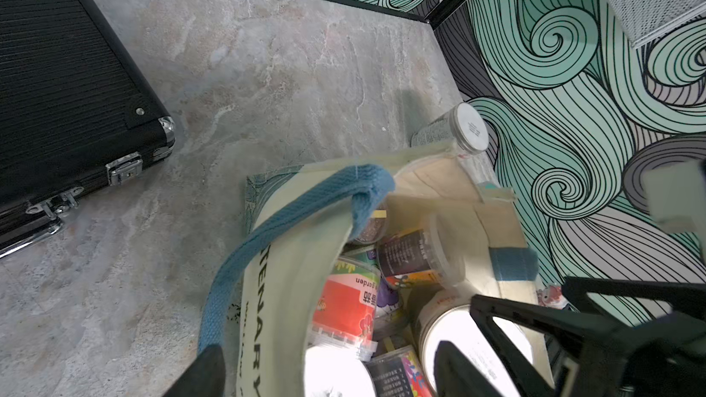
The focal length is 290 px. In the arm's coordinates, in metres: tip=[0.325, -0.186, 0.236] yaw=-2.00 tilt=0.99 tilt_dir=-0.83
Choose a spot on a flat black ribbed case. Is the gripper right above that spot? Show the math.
Flat black ribbed case: pixel (13, 81)
Where the gripper would land: (208, 333)
Error right in the picture ≈ -0.172 m
Error up in the picture ≈ 0.162 m
Picture right, in the arm's axes = (cos(yaw), sin(yaw)) = (cos(-2.00), sin(-2.00)) = (-0.416, -0.909)
Picture up, in the arm's axes = (-sin(yaw), cos(yaw)) = (0.909, -0.416)
Move = error right × picture right + error up × picture up = -0.172 × (-0.416, -0.909) + 0.162 × (0.909, -0.416) = (0.219, 0.089) m
Target = tip + move = (0.325, -0.186) + (0.219, 0.089) = (0.544, -0.097) m
Distance to move = √(0.219² + 0.089²) = 0.236 m
Lined up (within 0.02 m)? 0.236 ≥ 0.02, so no
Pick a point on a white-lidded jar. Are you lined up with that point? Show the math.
White-lidded jar: pixel (342, 388)
Where the gripper would land: (208, 333)
Error right in the picture ≈ 0.086 m
Error up in the picture ≈ -0.036 m
Picture right, in the arm's axes = (cos(yaw), sin(yaw)) = (cos(-2.00), sin(-2.00)) = (-0.416, -0.909)
Picture up, in the arm's axes = (-sin(yaw), cos(yaw)) = (0.909, -0.416)
Move = error right × picture right + error up × picture up = 0.086 × (-0.416, -0.909) + (-0.036) × (0.909, -0.416) = (-0.068, -0.063) m
Target = tip + move = (0.325, -0.186) + (-0.068, -0.063) = (0.257, -0.249) m
Distance to move = √((-0.068)² + (-0.063)²) = 0.093 m
Lined up (within 0.02 m)? 0.093 ≥ 0.02, so no
